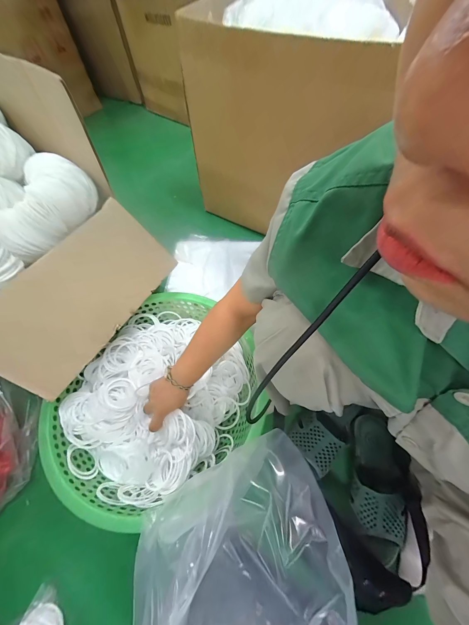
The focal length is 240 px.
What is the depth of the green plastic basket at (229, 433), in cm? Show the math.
Edge pixels: (70, 511), (251, 333)
True span ≈ 55.9 cm
Apparent span = √((251 - 70)² + (511 - 333)²) = 254 px
Distance = focal length · true span / apparent span = 240 · 55.9 / 254 = 52.8 cm
